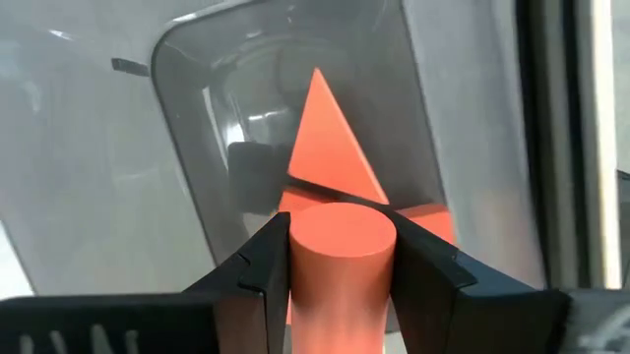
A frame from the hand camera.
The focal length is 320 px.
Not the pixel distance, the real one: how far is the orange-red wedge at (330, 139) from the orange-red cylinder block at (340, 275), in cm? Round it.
6 cm

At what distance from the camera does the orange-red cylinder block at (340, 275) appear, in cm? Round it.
8 cm

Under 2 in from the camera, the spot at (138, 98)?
No

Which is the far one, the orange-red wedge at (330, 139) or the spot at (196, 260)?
The spot at (196, 260)

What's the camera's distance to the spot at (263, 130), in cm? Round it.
16 cm

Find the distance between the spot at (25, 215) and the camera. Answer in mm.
166 mm

